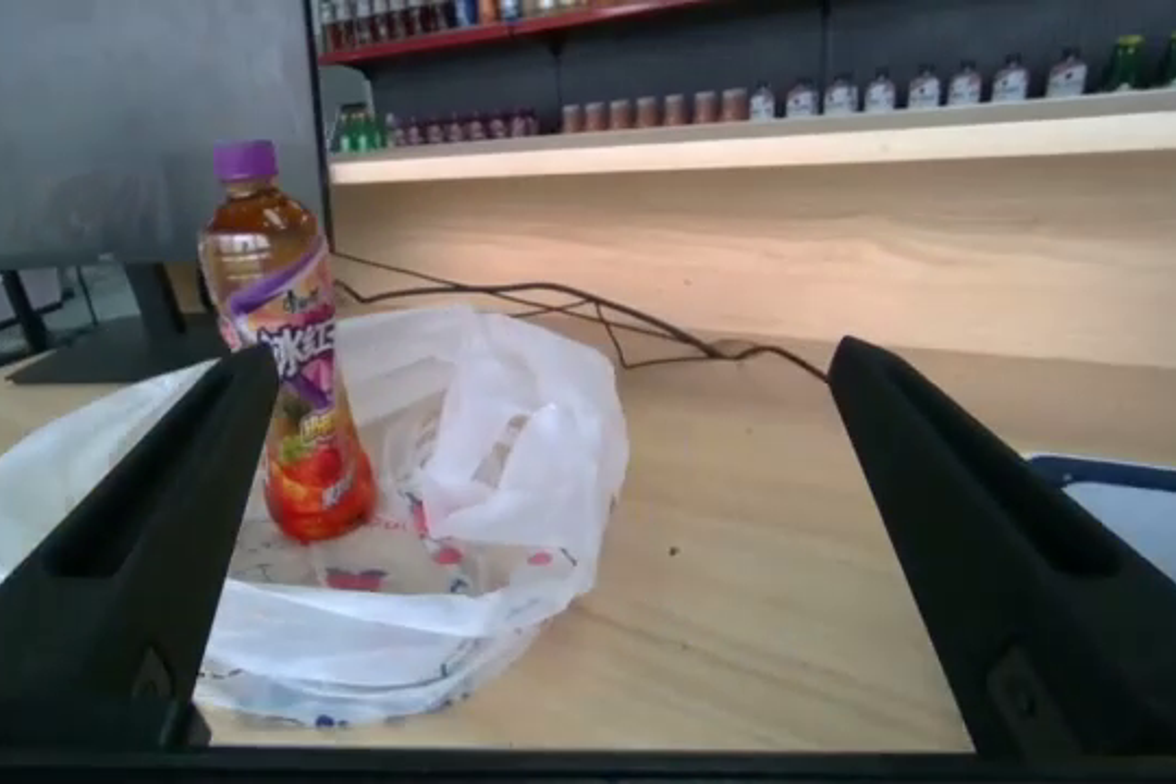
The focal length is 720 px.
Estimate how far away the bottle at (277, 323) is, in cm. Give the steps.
Real size ≈ 22.6 cm
Edge pixels: (241, 141), (321, 538)
Size in pixels = √((321 - 241)² + (538 - 141)²) = 405 px
Depth = focal length × real size / size in pixels = 720 × 22.6 / 405 = 40.2 cm
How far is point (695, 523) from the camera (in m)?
0.402
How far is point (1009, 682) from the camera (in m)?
0.078
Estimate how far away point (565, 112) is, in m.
2.045
